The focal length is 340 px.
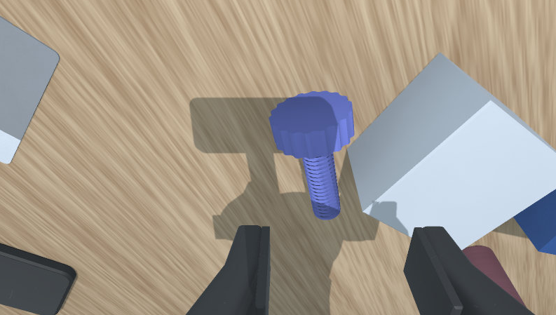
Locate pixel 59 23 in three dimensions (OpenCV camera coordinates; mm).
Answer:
(-97, -60, 154)

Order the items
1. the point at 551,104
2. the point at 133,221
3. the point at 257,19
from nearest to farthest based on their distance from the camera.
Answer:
the point at 257,19 → the point at 551,104 → the point at 133,221

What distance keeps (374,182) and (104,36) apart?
0.458 ft

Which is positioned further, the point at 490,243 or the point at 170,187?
the point at 490,243

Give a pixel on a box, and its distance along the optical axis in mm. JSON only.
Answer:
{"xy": [451, 158], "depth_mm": 132}

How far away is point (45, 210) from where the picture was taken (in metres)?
0.225

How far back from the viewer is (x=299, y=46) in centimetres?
15.8

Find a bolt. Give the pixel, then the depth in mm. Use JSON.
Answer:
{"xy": [313, 137], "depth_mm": 143}

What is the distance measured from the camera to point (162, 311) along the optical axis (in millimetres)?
297

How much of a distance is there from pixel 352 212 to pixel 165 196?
0.120 metres

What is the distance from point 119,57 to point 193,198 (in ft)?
0.307

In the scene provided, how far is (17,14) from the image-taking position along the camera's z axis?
152 mm

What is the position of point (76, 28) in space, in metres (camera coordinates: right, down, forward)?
(-0.091, -0.058, 0.155)

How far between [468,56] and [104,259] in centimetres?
26.8

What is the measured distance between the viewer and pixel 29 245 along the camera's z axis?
24.6 cm

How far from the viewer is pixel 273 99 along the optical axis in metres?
0.174

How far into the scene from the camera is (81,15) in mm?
152

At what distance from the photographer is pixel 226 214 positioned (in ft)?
0.735

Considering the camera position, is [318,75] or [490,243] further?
[490,243]
